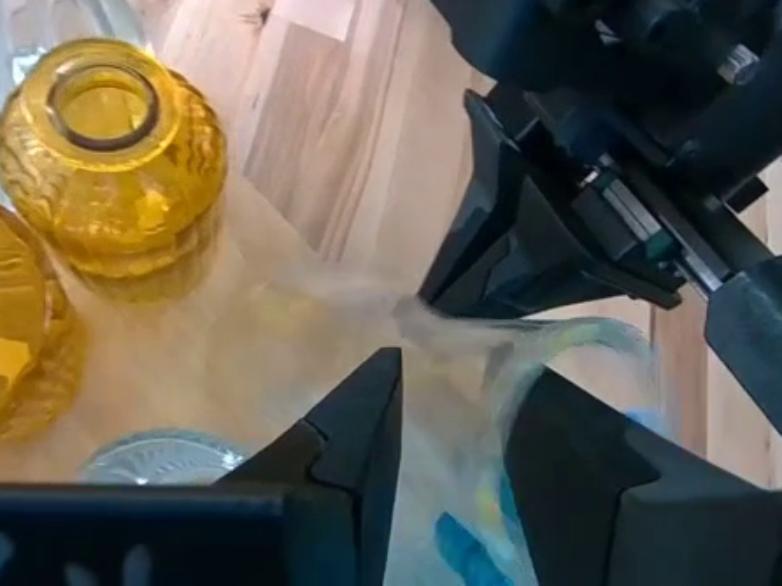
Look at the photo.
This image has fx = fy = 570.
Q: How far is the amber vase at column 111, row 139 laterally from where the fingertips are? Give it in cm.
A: 8.3 cm to the left
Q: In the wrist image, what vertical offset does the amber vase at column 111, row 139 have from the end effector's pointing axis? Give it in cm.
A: 3.9 cm up
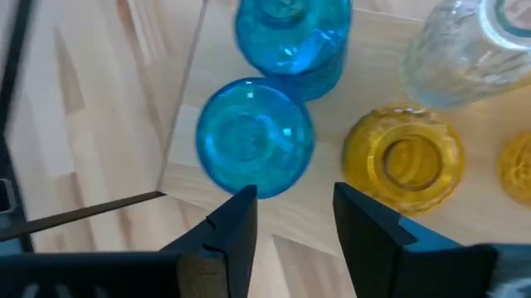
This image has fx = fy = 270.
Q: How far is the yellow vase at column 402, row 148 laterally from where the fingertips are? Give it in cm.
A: 5.0 cm to the right
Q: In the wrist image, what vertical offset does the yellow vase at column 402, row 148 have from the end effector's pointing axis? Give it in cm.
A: 1.2 cm up
